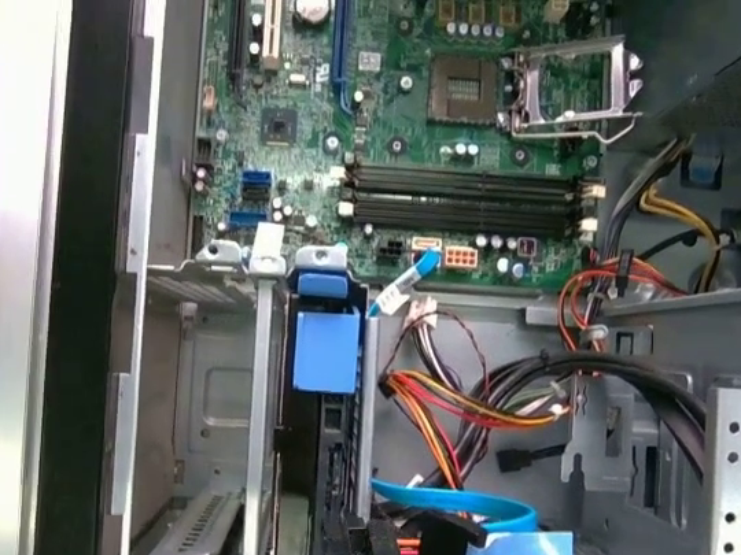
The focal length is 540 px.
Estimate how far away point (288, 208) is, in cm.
31.9
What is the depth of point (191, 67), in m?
0.307
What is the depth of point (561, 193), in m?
0.323
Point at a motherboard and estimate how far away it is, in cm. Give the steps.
Location: (353, 126)
Opposite edges: (198, 131), (600, 146)
Span in the image = sqrt((600 - 198)**2 + (146 - 131)**2) = 402 px
Actual span ~ 24.4 cm
Distance = focal length * actual span / span in the image = 540 * 24.4 / 402 = 32.8 cm
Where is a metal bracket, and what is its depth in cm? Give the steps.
Location: (526, 119)
Opposite edges: (518, 85), (638, 91)
Span in the image = sqrt((638 - 518)**2 + (91 - 85)**2) = 120 px
Actual span ~ 6.6 cm
Distance = focal length * actual span / span in the image = 540 * 6.6 / 120 = 29.7 cm
